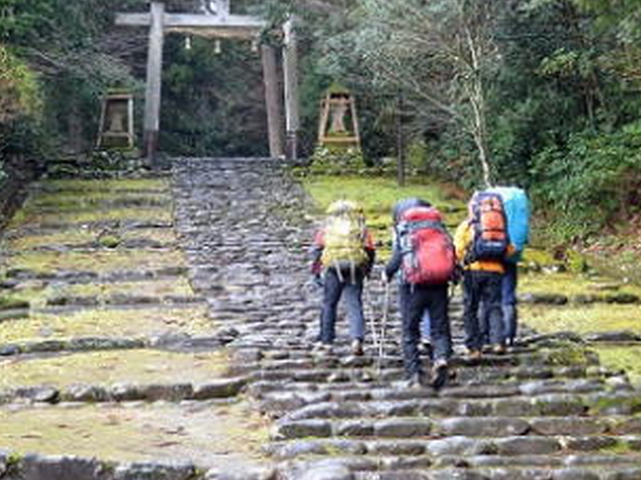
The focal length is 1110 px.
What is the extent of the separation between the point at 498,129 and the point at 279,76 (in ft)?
45.4

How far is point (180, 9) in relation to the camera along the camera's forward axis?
29655mm

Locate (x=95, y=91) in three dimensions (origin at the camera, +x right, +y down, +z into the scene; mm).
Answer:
(-4612, -3066, 22950)

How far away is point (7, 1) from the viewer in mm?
18027

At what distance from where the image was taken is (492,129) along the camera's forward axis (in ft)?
56.8

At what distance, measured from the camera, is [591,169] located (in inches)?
615

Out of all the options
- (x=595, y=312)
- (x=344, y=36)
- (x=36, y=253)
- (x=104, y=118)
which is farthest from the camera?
(x=104, y=118)

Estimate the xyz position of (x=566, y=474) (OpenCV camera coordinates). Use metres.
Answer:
(1.35, 1.28, 6.14)

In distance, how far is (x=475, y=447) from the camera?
6.68 meters

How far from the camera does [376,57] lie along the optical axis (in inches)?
691

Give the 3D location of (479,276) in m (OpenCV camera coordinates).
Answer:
(1.28, 0.30, 8.93)

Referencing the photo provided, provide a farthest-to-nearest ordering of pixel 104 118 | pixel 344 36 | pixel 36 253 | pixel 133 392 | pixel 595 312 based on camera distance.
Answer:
pixel 104 118 → pixel 344 36 → pixel 36 253 → pixel 595 312 → pixel 133 392

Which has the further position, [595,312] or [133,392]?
[595,312]

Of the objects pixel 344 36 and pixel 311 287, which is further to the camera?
pixel 344 36

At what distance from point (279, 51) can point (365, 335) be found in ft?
60.7

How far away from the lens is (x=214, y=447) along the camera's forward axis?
7112mm

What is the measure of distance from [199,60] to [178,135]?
2211mm

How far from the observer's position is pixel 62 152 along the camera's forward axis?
2490 centimetres

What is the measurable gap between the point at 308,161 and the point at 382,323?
571 inches

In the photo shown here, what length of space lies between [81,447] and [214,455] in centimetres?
84

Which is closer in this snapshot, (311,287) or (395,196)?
(311,287)

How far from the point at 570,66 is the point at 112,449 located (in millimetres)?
11032

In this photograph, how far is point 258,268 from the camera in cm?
1508
